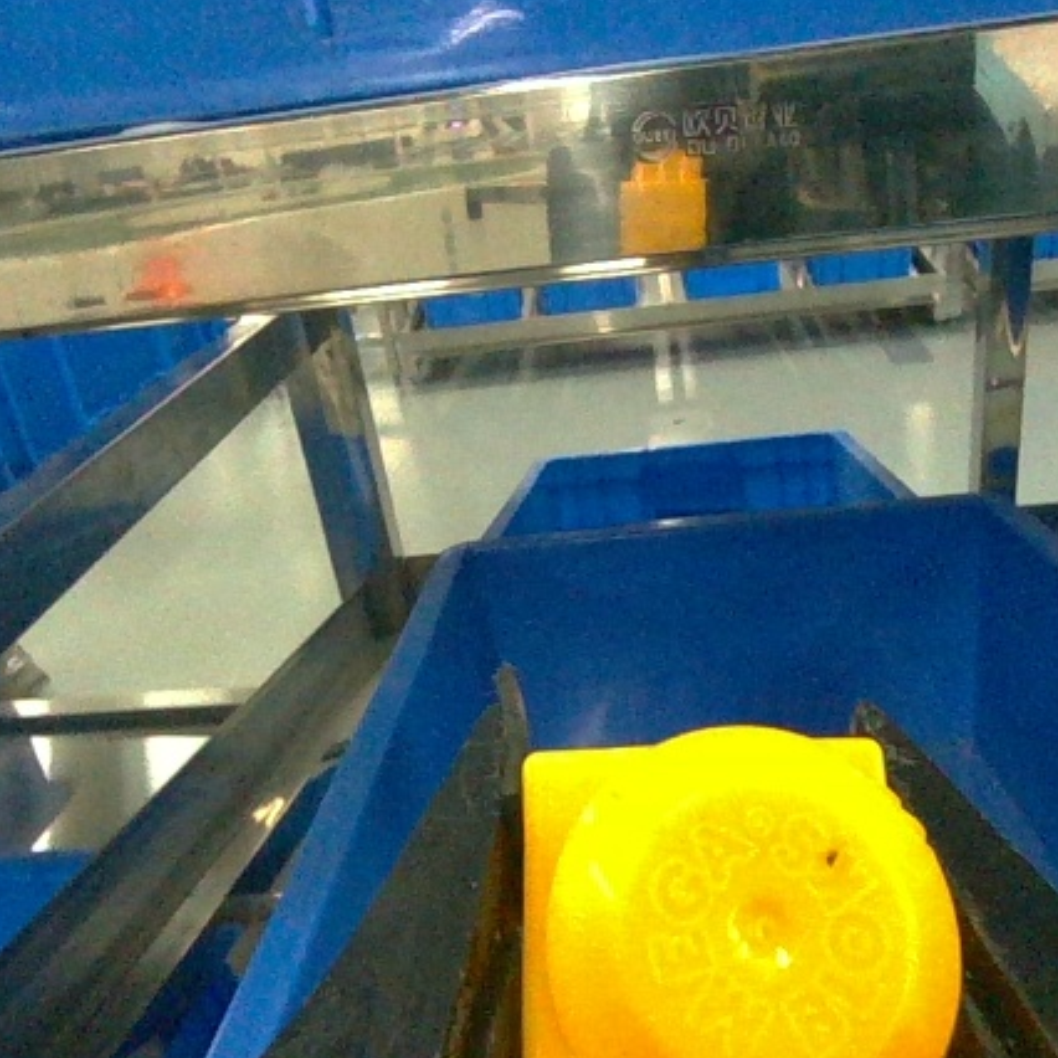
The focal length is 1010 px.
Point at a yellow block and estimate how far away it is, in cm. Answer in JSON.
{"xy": [743, 927], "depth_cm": 6.4}
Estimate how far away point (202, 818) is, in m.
0.685
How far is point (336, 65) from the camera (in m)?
0.266
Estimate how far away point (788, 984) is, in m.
0.062
